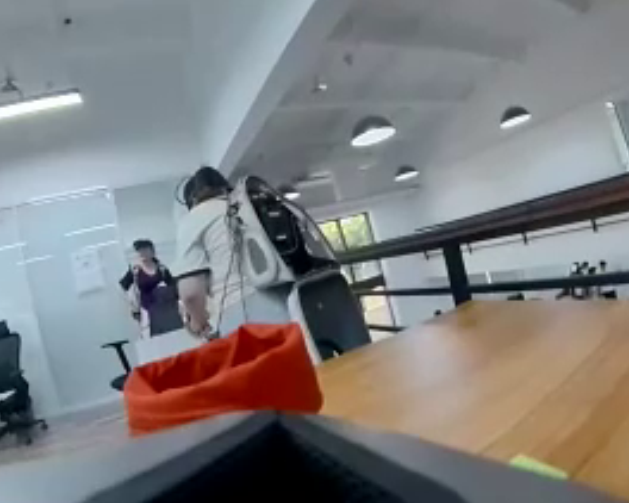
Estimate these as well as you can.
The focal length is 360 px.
dist the point at (432,77) to the point at (394,354) (feet): 17.4
closest to lens, the point at (394,354) or the point at (432,77): point at (394,354)
further back: the point at (287,334) or the point at (198,56): point at (198,56)
measured distance the point at (287,334) to the point at (110,160) (feet): 13.5
depth of the point at (110,160) (feet): 11.9
the point at (89,351) distance from lens (feet): 11.3
